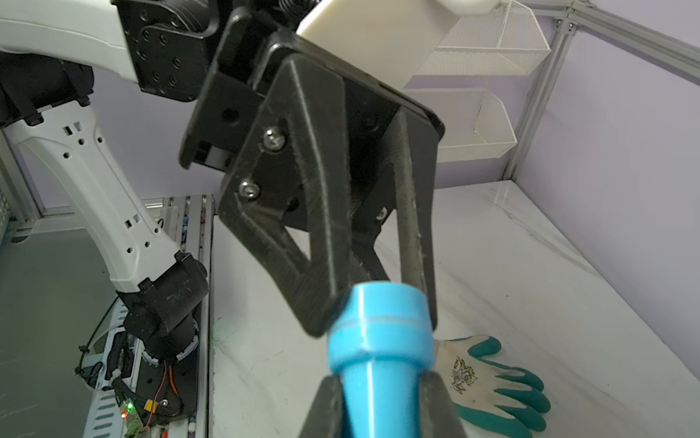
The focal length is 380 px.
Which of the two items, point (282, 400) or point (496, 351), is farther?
point (496, 351)

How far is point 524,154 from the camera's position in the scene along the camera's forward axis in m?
0.926

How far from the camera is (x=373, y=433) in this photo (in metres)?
0.079

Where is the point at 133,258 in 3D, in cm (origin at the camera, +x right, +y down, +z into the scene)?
(-23.5, 3.7, 44.1)

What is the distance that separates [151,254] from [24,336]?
0.871ft

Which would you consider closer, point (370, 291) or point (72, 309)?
point (370, 291)

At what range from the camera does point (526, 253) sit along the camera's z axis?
0.754 m

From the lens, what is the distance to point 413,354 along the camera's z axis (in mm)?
86

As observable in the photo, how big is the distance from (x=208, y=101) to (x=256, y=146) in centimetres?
2.8

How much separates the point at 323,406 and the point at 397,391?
0.053 ft

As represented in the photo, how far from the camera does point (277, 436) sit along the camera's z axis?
499 mm

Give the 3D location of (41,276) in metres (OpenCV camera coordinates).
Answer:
(-0.473, 0.079, 0.636)

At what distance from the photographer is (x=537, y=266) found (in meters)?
0.732

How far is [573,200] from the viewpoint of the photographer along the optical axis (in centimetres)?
79.9

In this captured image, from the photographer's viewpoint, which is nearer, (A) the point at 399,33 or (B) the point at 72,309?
(A) the point at 399,33

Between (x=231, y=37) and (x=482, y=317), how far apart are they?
61.0cm

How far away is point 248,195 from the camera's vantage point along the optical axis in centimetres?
13.9

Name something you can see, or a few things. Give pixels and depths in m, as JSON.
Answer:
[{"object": "green-and-white glove", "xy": [482, 380], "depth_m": 0.549}]
